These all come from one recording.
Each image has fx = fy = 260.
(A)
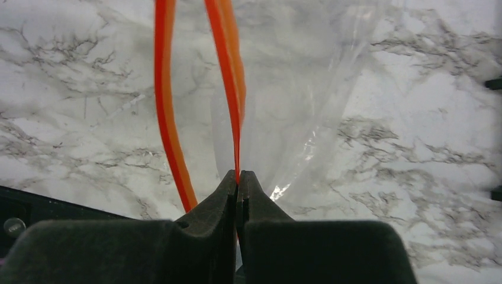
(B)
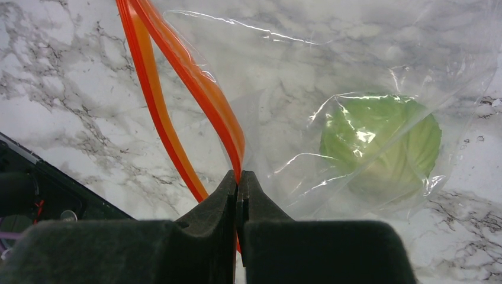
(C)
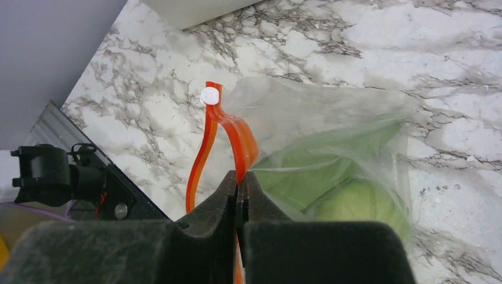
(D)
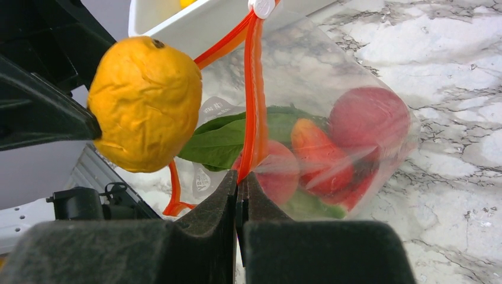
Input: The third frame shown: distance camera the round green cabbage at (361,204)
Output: Approximately 31.7 cm.
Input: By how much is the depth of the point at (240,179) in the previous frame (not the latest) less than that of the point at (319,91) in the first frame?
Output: 20.9 cm.
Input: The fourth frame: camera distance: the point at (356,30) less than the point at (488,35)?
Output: No.
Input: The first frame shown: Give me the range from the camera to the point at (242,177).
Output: Approximately 12.6 cm.
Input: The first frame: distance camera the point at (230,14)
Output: Approximately 32.2 cm.
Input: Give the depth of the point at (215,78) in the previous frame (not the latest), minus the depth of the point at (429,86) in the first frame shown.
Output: 12.6 cm.
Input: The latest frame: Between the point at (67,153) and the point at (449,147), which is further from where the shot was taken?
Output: The point at (67,153).
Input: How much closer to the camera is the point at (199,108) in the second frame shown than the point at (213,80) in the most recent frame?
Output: 19.3 cm.
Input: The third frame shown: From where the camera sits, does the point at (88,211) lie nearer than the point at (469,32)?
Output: No.
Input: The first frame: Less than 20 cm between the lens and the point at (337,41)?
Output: No.
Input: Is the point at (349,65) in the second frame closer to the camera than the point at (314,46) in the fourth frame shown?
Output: Yes.
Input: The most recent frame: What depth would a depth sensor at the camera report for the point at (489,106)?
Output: Approximately 29.1 cm.
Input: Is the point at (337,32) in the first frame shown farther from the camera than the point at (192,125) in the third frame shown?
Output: No.
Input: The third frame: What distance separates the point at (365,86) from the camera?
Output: Approximately 36.2 cm.
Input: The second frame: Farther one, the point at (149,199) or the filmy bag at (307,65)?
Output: The point at (149,199).
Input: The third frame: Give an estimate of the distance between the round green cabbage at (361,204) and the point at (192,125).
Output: Approximately 30.1 cm.
